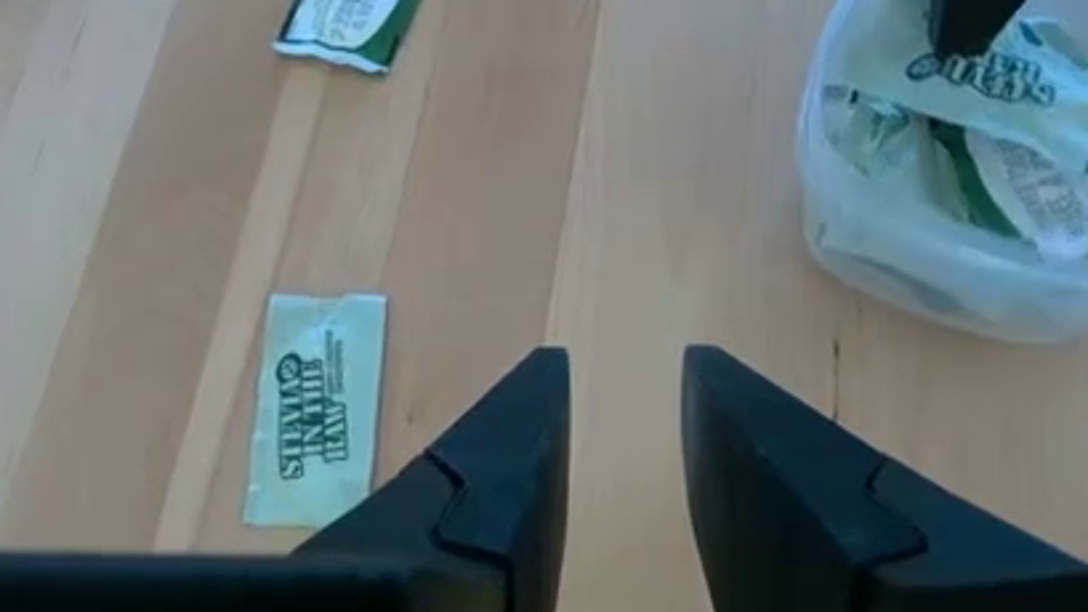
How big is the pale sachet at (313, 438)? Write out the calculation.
Actual size ~ 5.9 cm
Endpoints: (304, 524), (328, 299)
Size in the image = sqrt((328 - 304)**2 + (524 - 299)**2) = 226 px
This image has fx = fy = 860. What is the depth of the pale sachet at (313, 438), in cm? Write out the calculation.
Depth = focal length * actual size / size in the image = 860 * 5.9 / 226 = 22.5 cm
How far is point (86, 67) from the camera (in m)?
0.280
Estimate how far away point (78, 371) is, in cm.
24.4
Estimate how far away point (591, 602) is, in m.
0.203
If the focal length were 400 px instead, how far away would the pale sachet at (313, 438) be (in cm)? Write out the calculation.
Depth = focal length * actual size / size in the image = 400 * 5.9 / 226 = 10.4 cm
